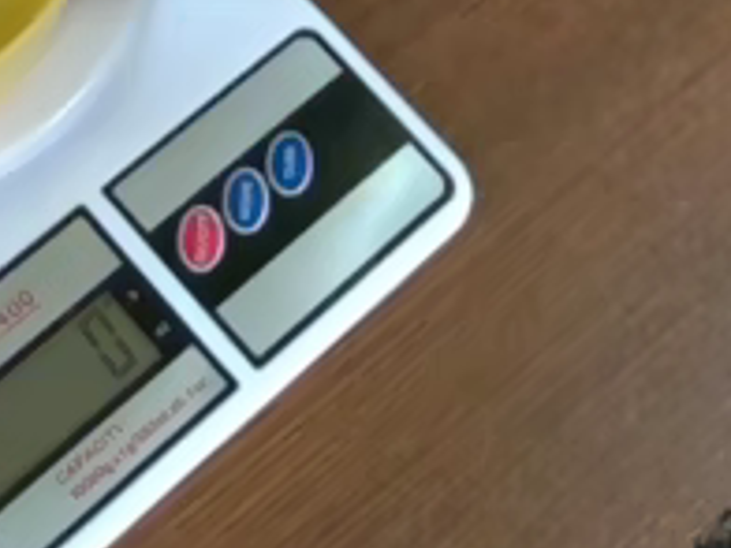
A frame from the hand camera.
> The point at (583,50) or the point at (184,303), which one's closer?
point at (184,303)
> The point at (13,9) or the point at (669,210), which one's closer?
point at (13,9)
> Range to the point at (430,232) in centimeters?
30.2
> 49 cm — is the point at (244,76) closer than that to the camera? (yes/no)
yes
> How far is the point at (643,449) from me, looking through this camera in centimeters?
31.1
